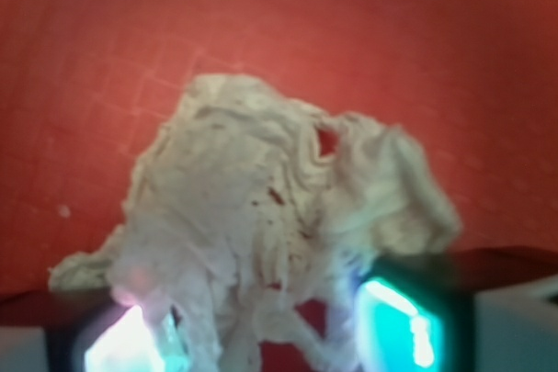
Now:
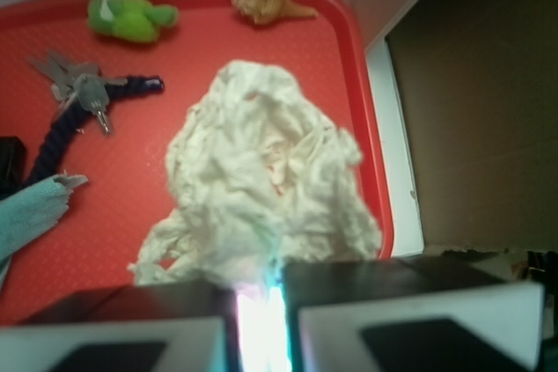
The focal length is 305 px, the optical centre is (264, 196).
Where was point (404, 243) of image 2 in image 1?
out of view
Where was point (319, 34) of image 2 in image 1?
out of view
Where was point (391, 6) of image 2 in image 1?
out of view
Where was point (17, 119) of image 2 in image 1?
out of view
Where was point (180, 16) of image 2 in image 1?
out of view
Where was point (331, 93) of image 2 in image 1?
out of view
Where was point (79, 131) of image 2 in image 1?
out of view
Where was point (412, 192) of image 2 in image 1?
out of view
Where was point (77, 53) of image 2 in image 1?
out of view
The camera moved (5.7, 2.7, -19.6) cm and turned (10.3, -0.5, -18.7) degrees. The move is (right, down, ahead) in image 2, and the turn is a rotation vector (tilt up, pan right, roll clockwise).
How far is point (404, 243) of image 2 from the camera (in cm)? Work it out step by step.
Same point in image 1: out of view, so can't triangulate
Estimated depth: about 33.6 cm
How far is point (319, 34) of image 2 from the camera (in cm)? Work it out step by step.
Same point in image 1: out of view, so can't triangulate
Estimated depth: about 32.0 cm
